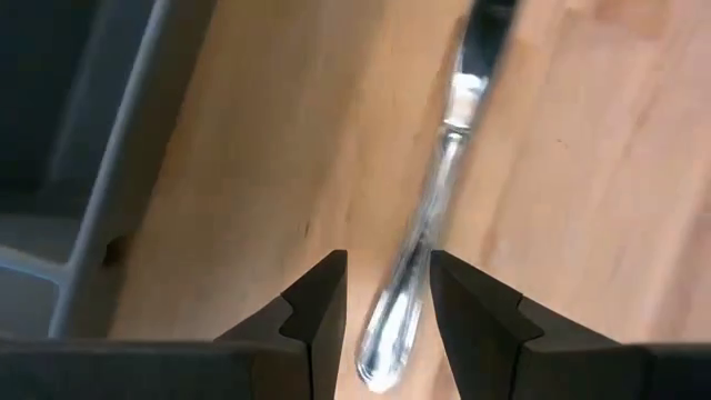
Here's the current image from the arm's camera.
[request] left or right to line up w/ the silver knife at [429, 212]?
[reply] Right
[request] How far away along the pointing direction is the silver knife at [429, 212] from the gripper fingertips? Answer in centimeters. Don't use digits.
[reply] Four centimetres
